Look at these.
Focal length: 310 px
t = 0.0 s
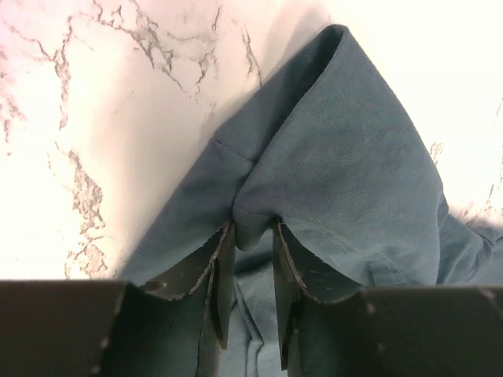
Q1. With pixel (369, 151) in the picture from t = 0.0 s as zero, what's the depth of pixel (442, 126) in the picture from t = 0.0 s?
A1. 3.7 cm

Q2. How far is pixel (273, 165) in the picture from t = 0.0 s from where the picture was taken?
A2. 14.0 cm

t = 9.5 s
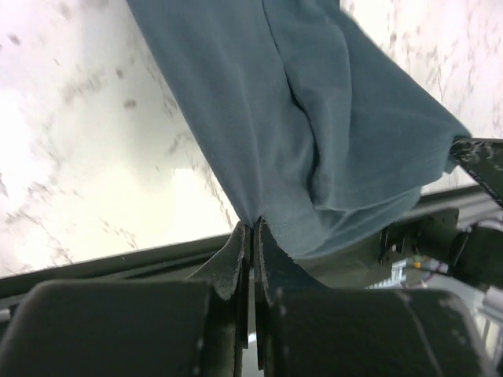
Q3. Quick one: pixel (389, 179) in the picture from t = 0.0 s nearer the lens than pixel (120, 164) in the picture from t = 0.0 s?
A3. nope

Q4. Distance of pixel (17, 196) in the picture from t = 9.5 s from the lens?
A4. 24.2 cm

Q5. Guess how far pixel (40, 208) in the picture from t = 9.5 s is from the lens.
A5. 25.2 cm

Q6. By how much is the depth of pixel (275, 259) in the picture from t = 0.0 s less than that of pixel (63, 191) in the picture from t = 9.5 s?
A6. 12.2 cm

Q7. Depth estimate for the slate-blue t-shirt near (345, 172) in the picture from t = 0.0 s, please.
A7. 15.0 cm

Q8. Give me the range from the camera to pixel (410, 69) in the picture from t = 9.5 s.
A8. 42.8 cm

